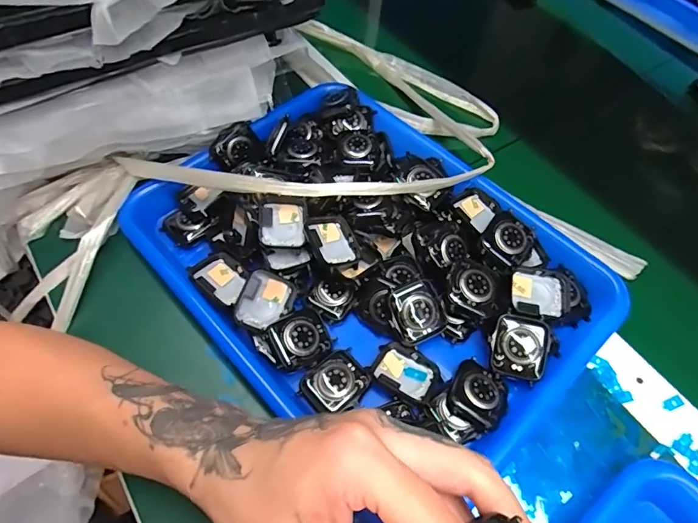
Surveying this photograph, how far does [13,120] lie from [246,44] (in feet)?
0.577

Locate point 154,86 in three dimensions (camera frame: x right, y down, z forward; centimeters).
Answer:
(-14.8, -13.3, 34.7)

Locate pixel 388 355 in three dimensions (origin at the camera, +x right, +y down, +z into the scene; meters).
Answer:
(0.028, 0.067, 0.326)

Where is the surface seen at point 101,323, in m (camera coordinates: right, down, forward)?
(-0.192, 0.048, 0.355)

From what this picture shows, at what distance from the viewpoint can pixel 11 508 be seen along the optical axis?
28.82 inches

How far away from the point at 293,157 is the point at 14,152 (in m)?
0.198

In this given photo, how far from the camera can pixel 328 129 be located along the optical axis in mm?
415

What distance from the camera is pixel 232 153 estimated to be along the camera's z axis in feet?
1.299

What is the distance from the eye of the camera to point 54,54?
0.291 meters

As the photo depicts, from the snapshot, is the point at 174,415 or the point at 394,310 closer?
the point at 174,415

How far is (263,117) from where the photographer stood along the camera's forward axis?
1.356 feet

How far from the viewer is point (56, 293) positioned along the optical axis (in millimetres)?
353

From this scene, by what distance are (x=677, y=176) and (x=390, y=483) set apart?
833mm

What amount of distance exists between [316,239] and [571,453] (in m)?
0.226

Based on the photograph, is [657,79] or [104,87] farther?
[657,79]

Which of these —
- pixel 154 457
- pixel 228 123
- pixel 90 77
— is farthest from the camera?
pixel 228 123

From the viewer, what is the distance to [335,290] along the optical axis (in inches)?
13.55

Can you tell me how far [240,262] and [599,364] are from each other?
27.7 centimetres

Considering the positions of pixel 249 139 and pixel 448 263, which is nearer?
pixel 448 263

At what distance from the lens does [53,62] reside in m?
0.294

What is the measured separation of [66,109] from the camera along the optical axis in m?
0.326

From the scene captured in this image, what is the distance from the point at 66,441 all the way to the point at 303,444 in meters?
0.154

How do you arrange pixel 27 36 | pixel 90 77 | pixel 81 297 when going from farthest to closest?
pixel 81 297
pixel 90 77
pixel 27 36
